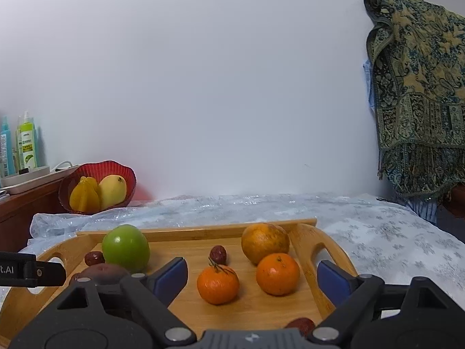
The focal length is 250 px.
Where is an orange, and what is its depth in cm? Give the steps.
Position in the image: (277, 272)
Opposite edges: (256, 274), (299, 274)
Span in pixels = 299 - 256 = 43 px
Physical span ≈ 4.2 cm
Distance = focal length × physical span / span in pixels = 250 × 4.2 / 43 = 24.4 cm
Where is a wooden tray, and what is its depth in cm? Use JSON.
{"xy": [255, 309], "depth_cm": 21.6}
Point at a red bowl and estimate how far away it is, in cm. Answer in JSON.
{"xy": [100, 170], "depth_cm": 62.8}
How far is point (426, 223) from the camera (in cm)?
41.9
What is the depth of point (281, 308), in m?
0.215
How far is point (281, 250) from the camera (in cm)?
26.4
